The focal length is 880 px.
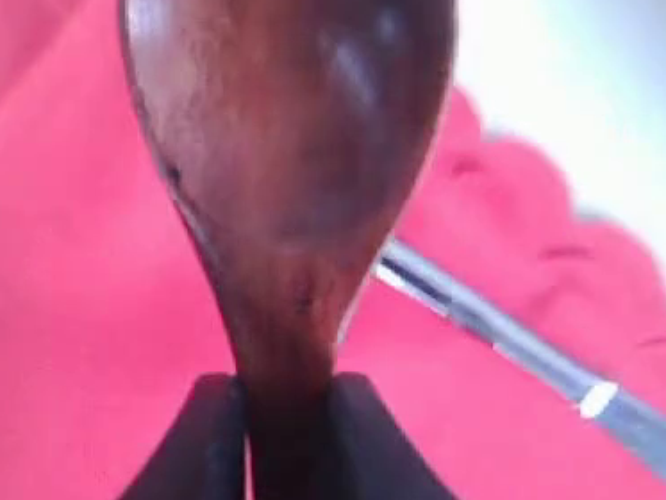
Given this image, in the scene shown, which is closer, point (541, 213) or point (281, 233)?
point (281, 233)

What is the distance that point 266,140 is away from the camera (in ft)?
0.311

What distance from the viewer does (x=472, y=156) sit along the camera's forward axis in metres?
0.268

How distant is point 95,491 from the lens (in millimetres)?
257

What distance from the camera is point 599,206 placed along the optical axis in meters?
0.273

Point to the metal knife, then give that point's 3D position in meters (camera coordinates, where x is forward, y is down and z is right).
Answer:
[602,399], at (0.267, 0.043, 0.078)

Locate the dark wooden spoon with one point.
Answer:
[284, 88]

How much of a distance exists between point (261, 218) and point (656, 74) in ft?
0.696

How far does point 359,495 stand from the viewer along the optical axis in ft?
0.287

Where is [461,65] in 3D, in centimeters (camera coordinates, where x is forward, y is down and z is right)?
(27.0, -5.7, 3.9)

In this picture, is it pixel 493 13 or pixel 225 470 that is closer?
pixel 225 470

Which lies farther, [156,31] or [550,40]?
[550,40]

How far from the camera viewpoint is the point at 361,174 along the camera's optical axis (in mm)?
97

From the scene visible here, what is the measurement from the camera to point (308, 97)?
93 millimetres

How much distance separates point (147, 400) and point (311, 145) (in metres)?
0.179

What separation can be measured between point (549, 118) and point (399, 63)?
0.190 metres

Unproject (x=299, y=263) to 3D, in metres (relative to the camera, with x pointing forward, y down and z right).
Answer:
(0.101, 0.002, -0.004)

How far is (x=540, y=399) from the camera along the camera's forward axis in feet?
0.879
